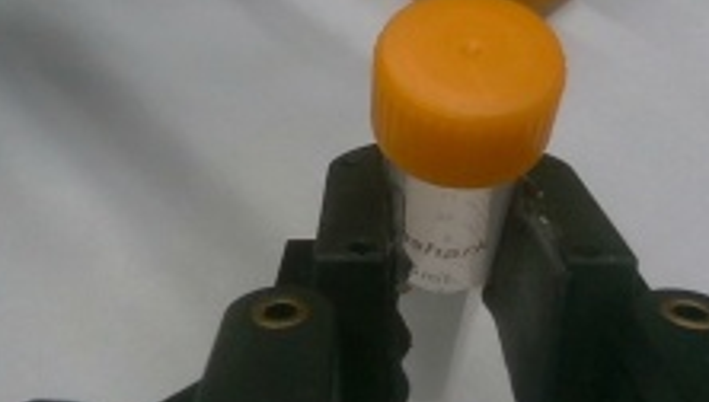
**Give me the range from the camera to point (x=276, y=36). Report lengths in inches.**
Approx. 12.8 inches

**Depth reading at the orange cap @ (x=467, y=84)? Report lengths in inches.**
Approx. 2.4 inches

**Find the depth of point (x=269, y=71). Report lengths in inches.**
Approx. 12.1 inches

**hey which is further back, point (x=84, y=320) or point (x=582, y=311)**
Point (x=84, y=320)

**Please give distance of point (x=269, y=71) from the orange cap @ (x=467, y=84). Report lengths in inches.**
Approx. 10.1 inches

**What's the distance from my viewpoint to point (x=234, y=39)? Report lengths in inches.**
Approx. 12.6 inches

